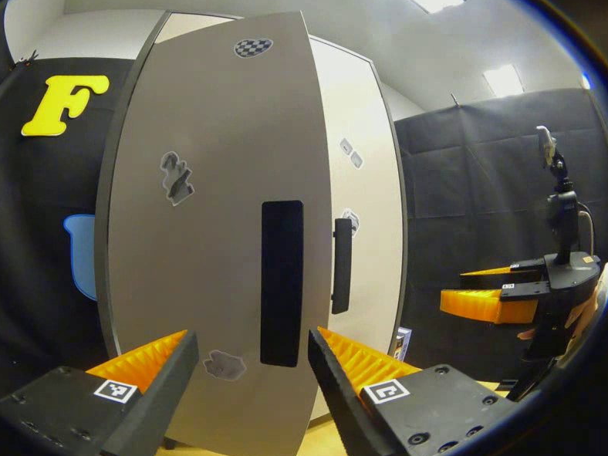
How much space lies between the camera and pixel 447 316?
1023mm

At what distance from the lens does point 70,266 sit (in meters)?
0.483

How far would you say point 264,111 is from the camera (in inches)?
8.62

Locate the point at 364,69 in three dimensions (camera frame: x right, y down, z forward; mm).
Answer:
(174, -433, 478)

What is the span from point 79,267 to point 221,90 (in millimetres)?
717

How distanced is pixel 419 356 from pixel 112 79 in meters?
2.016

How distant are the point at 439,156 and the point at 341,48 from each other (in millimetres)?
906

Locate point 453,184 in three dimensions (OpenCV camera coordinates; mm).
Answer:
(767, -232, 1066)

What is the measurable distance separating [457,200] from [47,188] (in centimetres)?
164.7

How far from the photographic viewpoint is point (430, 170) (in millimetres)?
1152

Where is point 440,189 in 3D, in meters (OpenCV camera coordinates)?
(0.712, -0.208, 1.115)

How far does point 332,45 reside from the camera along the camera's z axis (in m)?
0.439

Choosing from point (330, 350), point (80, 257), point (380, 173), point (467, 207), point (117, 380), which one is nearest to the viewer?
point (117, 380)

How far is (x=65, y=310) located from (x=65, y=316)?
0.026 meters

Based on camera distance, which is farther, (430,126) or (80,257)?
(430,126)

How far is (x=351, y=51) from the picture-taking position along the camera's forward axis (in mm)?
466

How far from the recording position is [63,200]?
469 millimetres

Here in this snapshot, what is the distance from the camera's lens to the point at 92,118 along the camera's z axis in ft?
1.680

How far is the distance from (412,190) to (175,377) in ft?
4.405

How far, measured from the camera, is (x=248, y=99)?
0.221 metres

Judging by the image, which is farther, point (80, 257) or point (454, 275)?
point (454, 275)

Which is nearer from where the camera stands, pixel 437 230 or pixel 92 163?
pixel 92 163

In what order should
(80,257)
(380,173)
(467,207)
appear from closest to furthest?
(380,173) < (80,257) < (467,207)
